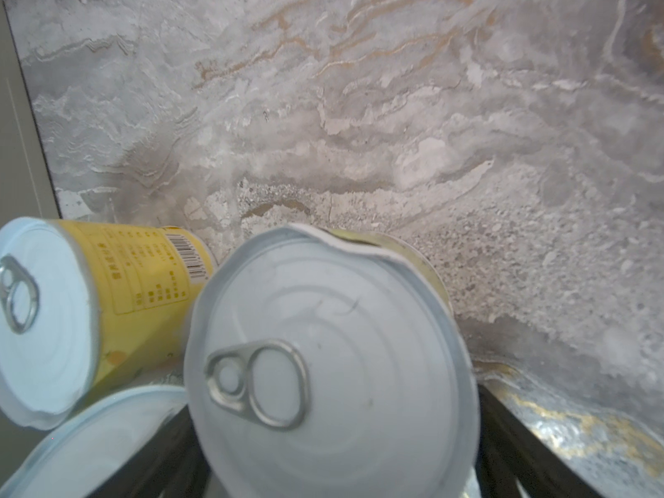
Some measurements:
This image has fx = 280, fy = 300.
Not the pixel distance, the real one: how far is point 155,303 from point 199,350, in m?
about 0.056m
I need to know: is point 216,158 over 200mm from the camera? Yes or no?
no
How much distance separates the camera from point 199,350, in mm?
about 77mm
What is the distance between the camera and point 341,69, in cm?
about 12.8cm
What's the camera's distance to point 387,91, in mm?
about 121mm
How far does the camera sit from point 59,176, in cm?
about 20.3cm
